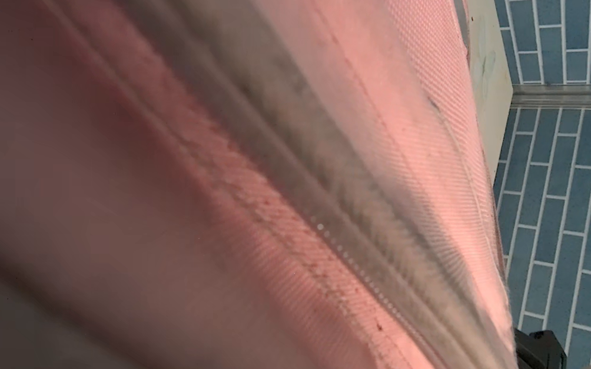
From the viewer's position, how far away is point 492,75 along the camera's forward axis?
612 millimetres

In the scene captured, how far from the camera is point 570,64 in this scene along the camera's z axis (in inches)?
26.45

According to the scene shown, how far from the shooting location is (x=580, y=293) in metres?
0.609

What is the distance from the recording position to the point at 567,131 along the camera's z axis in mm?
717

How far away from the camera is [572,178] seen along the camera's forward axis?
68.2cm

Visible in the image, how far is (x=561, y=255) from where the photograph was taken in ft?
2.125

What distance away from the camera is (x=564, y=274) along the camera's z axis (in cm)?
63.6
